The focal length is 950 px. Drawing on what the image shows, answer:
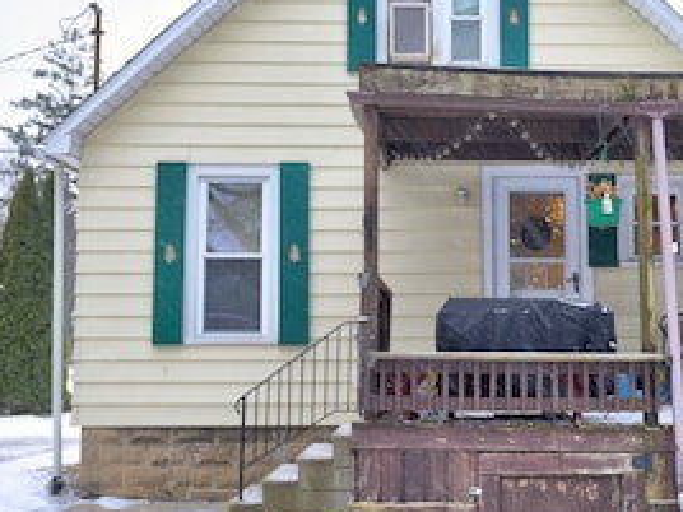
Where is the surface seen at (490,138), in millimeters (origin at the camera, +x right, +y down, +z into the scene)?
(1209, -949, 7546)

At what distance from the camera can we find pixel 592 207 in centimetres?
650

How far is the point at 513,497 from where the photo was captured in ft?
19.1

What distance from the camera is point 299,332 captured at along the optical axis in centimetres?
835

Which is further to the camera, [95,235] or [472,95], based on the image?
[95,235]

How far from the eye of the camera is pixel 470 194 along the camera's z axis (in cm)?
838

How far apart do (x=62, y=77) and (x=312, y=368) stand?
21447 millimetres

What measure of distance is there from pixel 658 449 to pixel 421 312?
119 inches

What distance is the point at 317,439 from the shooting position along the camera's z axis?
840 centimetres

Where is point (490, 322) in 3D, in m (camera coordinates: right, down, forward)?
(1.02, 0.45, 6.41)

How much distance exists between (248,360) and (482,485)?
3.18 m

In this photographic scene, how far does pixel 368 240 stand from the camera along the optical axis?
5.90 m

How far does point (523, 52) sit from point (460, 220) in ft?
5.37

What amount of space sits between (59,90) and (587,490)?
2468 cm

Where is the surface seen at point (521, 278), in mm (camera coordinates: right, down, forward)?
(1618, 207, 8402)

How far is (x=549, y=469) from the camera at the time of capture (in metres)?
5.80

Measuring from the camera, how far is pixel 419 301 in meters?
8.37

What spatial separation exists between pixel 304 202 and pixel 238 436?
2129mm

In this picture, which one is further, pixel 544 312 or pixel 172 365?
pixel 172 365

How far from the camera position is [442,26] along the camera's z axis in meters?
8.58

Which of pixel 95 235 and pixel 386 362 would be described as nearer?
pixel 386 362
